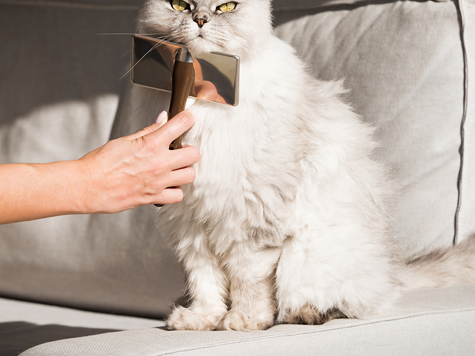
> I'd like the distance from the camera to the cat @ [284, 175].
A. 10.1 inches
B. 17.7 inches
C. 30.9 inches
C
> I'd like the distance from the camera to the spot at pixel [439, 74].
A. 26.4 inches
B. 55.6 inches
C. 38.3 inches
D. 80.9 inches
C
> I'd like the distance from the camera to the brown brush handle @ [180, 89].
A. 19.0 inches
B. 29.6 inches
B
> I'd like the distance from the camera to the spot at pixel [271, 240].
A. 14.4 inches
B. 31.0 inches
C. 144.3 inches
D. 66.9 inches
B
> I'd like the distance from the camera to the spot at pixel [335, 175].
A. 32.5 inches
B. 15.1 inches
A
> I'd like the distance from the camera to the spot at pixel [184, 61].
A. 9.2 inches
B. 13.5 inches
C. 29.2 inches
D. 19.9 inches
C
